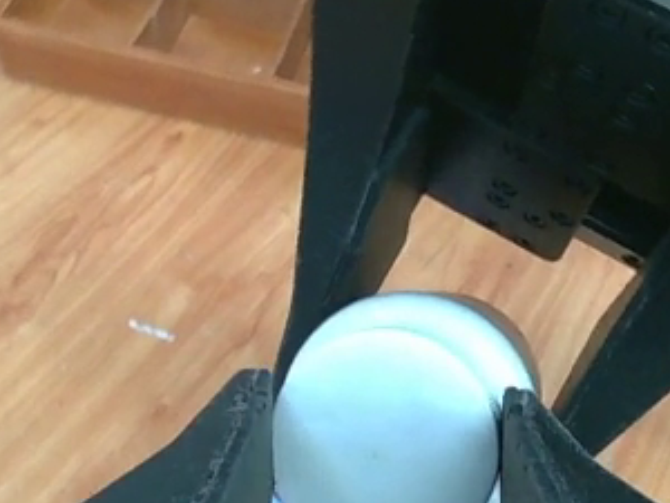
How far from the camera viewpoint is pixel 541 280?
508 mm

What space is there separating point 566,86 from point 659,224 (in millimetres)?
54

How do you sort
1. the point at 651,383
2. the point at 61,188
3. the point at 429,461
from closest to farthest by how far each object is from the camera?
the point at 429,461 → the point at 651,383 → the point at 61,188

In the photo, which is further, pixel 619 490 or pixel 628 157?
pixel 628 157

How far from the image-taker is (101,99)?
0.567 meters

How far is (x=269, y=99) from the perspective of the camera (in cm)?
52.6

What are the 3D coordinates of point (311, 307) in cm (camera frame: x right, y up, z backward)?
(-0.5, -1.2, -18.3)

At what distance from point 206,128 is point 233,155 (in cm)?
2.8

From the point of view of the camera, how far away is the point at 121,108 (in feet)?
1.856

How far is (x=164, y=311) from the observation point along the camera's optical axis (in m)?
0.487

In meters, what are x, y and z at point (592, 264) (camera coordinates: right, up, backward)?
(0.156, -0.008, -0.516)

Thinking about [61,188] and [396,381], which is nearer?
[396,381]

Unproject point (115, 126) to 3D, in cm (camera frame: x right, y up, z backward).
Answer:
(-13.5, 7.7, -55.8)

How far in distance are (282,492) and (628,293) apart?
9.2cm

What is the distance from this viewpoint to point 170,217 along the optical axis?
522 millimetres

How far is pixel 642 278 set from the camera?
0.524 ft

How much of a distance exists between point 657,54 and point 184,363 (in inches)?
14.53

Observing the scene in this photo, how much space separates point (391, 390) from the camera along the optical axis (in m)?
0.140

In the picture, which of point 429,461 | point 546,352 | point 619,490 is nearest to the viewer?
point 619,490

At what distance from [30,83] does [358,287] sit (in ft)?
1.461

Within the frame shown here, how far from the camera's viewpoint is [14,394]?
0.457 m

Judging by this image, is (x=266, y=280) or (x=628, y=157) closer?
(x=628, y=157)

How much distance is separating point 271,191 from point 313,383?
15.71 inches
